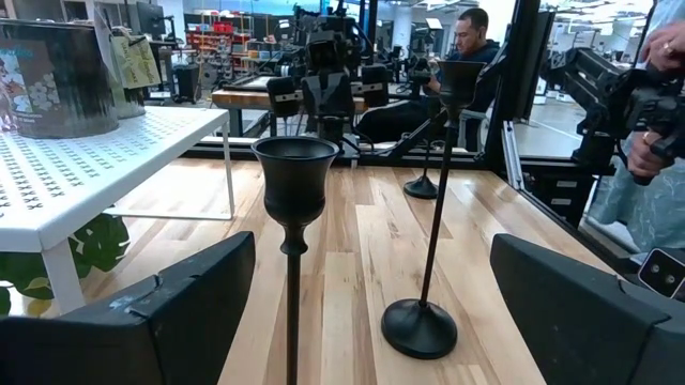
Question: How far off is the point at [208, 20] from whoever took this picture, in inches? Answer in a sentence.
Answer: Measured from the camera, the point at [208, 20] is 120.2 in away.

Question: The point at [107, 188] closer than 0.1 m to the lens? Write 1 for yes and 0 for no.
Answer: 0

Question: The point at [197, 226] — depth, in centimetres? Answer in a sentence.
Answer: Measured from the camera, the point at [197, 226] is 49.3 cm away.

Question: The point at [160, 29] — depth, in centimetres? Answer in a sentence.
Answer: The point at [160, 29] is at a depth of 303.3 cm.

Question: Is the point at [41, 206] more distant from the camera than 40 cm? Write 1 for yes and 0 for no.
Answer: 0

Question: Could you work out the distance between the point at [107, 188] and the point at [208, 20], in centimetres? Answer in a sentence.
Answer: The distance separating the point at [107, 188] and the point at [208, 20] is roughly 339.6 cm.

